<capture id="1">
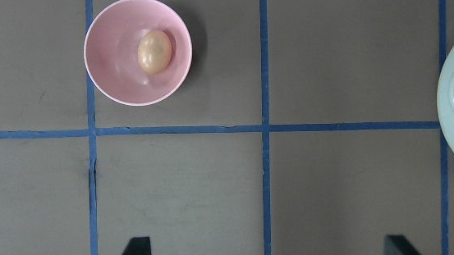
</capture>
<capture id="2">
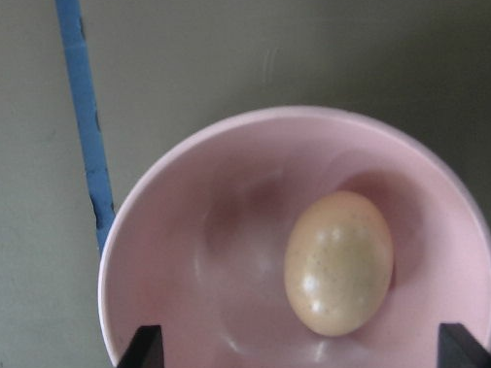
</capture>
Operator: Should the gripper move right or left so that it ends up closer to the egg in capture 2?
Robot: right
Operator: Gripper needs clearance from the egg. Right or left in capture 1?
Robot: right
